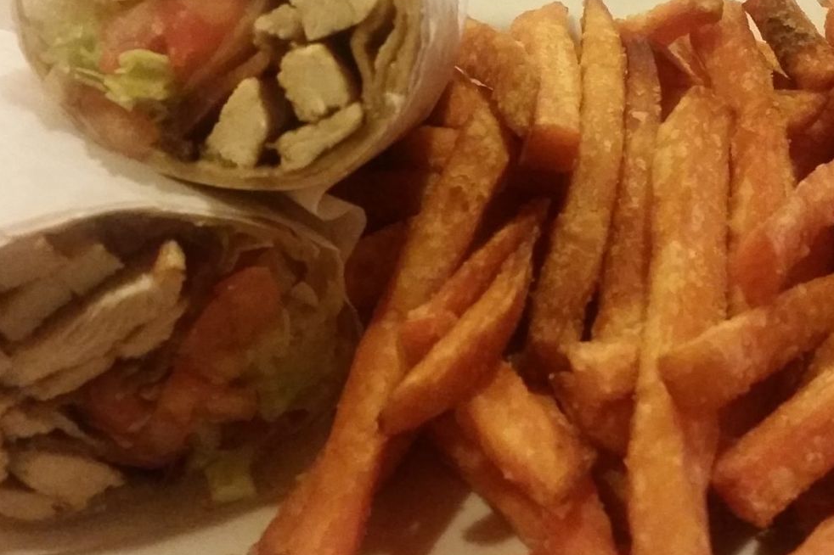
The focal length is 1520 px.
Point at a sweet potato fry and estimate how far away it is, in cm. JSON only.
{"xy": [669, 322], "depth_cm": 24.3}
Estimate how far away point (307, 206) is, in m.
0.263
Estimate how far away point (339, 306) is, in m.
0.281
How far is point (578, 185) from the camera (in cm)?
26.5
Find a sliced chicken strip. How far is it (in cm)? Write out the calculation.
Location: (102, 319)
Edges: (7, 382), (185, 263)
Size in pixels = sqrt((185 - 7)^2 + (382 - 263)^2) = 214 px
True size ≈ 3.6 cm
Distance = focal length * true size / size in pixels = 1520 * 3.6 / 214 = 25.6 cm
